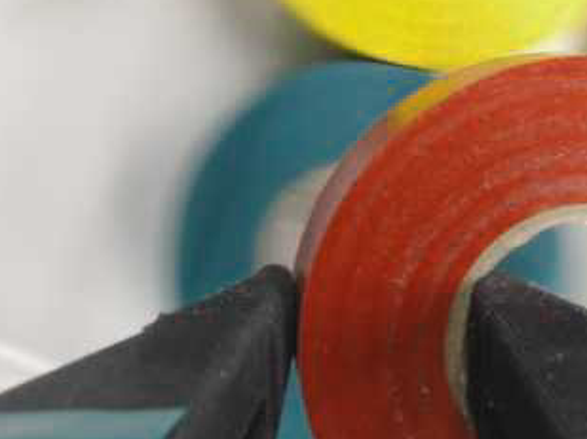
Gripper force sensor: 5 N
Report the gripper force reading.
5 N
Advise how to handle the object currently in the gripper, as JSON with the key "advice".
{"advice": "Keep a firm but gentle grip on its wall and lift it clear of the items beneath before moving sideways."}
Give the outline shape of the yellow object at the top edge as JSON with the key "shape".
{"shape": "round"}
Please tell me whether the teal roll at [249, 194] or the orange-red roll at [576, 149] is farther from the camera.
The teal roll
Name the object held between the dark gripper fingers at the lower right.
An orange-red roll of tape
